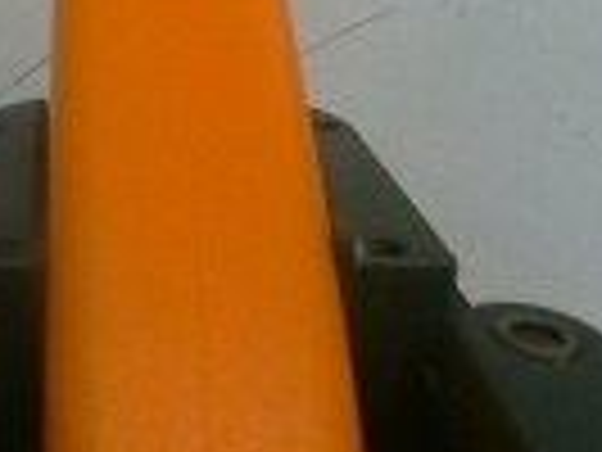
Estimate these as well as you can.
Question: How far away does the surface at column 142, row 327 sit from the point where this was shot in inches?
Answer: 2.9

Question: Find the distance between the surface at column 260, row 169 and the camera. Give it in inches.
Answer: 3.3

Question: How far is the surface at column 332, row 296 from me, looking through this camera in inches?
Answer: 3.2

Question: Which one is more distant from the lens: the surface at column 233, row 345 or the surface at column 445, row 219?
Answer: surface at column 445, row 219

